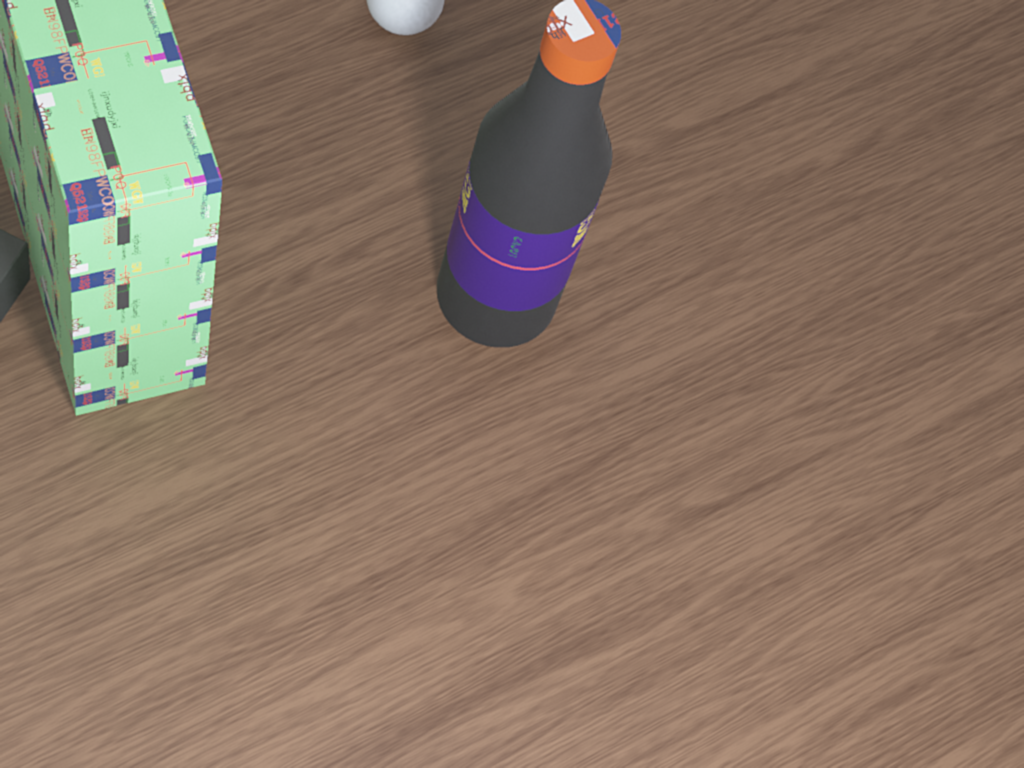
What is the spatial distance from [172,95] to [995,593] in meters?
0.461

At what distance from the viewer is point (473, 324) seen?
108.8 cm

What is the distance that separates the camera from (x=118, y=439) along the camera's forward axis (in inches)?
41.44

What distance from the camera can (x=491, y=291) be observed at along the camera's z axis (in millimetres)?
1054

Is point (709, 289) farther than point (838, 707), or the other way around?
point (709, 289)

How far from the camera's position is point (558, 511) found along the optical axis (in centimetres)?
107.2

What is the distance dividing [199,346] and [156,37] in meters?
0.165

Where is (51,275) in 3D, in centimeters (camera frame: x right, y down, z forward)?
(-20.3, -4.8, 100.5)

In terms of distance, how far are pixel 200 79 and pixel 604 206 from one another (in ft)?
0.694

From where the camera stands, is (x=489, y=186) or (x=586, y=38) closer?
(x=586, y=38)

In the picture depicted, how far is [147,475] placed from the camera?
1.047 m

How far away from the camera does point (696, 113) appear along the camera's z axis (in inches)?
46.37

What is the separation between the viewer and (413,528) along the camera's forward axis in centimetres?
105.7

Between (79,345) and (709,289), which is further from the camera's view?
(709,289)

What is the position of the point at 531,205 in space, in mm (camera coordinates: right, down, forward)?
(8, -77, 979)

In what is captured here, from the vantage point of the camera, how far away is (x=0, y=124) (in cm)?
106.4
